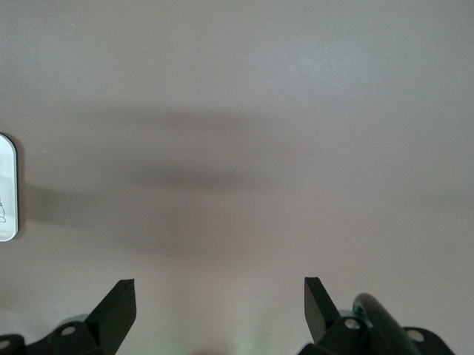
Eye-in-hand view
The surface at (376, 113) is 0.000 m above the table.
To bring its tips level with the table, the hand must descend 0.338 m.
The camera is 0.475 m above the table.
